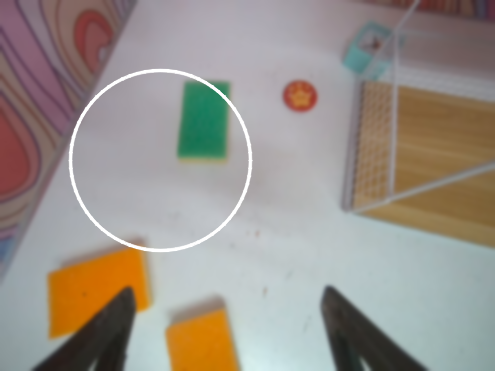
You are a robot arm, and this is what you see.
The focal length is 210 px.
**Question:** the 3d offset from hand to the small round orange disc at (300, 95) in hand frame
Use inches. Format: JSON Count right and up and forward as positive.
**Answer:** {"right_in": 4.5, "up_in": 2.3, "forward_in": 10.7}

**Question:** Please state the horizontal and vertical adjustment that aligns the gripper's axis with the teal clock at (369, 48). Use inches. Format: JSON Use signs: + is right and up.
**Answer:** {"right_in": 8.3, "up_in": 4.5}

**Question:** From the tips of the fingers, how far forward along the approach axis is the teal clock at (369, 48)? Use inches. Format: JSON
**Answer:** {"value_in": 11.2}

